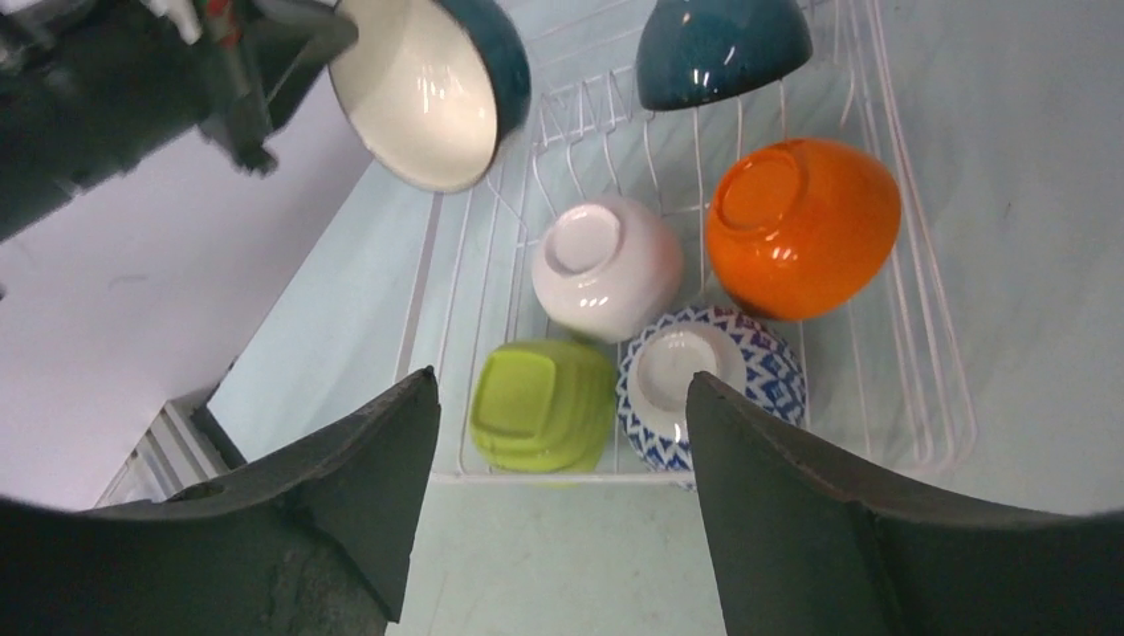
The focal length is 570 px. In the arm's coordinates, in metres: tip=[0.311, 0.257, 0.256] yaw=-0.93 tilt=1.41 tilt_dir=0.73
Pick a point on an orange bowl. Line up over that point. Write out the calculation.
Orange bowl: pixel (806, 206)
Going straight down, the gripper lands at: (761, 519)
Gap right in the picture ≈ 0.067 m
Gap up in the picture ≈ 0.141 m
Picture right, in the arm's axes = (cos(yaw), sin(yaw)) = (cos(-0.93), sin(-0.93)) = (0.598, -0.802)
Picture up, in the arm's axes = (-sin(yaw), cos(yaw)) = (0.802, 0.598)
Move = gap right × picture right + gap up × picture up = 0.067 × (0.598, -0.802) + 0.141 × (0.802, 0.598) = (0.153, 0.031) m
Target = tip + move = (0.311, 0.257) + (0.153, 0.031) = (0.464, 0.288) m
Length of the move = √(0.153² + 0.031²) = 0.156 m
Lined up before moving (within 0.02 m)? 0.156 ≥ 0.02, so no
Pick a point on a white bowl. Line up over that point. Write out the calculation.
White bowl: pixel (606, 270)
Going straight down, the gripper lands at: (761, 519)
Gap right in the picture ≈ -0.058 m
Gap up in the picture ≈ 0.147 m
Picture right, in the arm's axes = (cos(yaw), sin(yaw)) = (cos(-0.93), sin(-0.93)) = (0.598, -0.802)
Picture up, in the arm's axes = (-sin(yaw), cos(yaw)) = (0.802, 0.598)
Move = gap right × picture right + gap up × picture up = -0.058 × (0.598, -0.802) + 0.147 × (0.802, 0.598) = (0.083, 0.134) m
Target = tip + move = (0.311, 0.257) + (0.083, 0.134) = (0.394, 0.391) m
Length of the move = √(0.083² + 0.134²) = 0.158 m
Lined up before moving (within 0.02 m)? 0.158 ≥ 0.02, so no
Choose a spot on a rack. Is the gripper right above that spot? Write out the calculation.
Rack: pixel (598, 146)
Going straight down, the gripper lands at: (761, 519)
Gap right in the picture ≈ -0.092 m
Gap up in the picture ≈ 0.334 m
Picture right, in the arm's axes = (cos(yaw), sin(yaw)) = (cos(-0.93), sin(-0.93)) = (0.598, -0.802)
Picture up, in the arm's axes = (-sin(yaw), cos(yaw)) = (0.802, 0.598)
Move = gap right × picture right + gap up × picture up = -0.092 × (0.598, -0.802) + 0.334 × (0.802, 0.598) = (0.213, 0.274) m
Target = tip + move = (0.311, 0.257) + (0.213, 0.274) = (0.524, 0.531) m
Length of the move = √(0.213² + 0.274²) = 0.347 m
Lined up (within 0.02 m)? 0.347 ≥ 0.02, so no
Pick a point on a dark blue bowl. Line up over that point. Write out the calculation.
Dark blue bowl: pixel (724, 47)
Going straight down, the gripper lands at: (761, 519)
Gap right in the picture ≈ 0.044 m, after correcting for the viewing angle (in raw pixels, the point is left of the landing spot)
Gap up in the picture ≈ 0.264 m
Picture right, in the arm's axes = (cos(yaw), sin(yaw)) = (cos(-0.93), sin(-0.93)) = (0.598, -0.802)
Picture up, in the arm's axes = (-sin(yaw), cos(yaw)) = (0.802, 0.598)
Move = gap right × picture right + gap up × picture up = 0.044 × (0.598, -0.802) + 0.264 × (0.802, 0.598) = (0.238, 0.123) m
Target = tip + move = (0.311, 0.257) + (0.238, 0.123) = (0.549, 0.380) m
Length of the move = √(0.238² + 0.123²) = 0.268 m
Lined up before moving (within 0.02 m)? 0.268 ≥ 0.02, so no
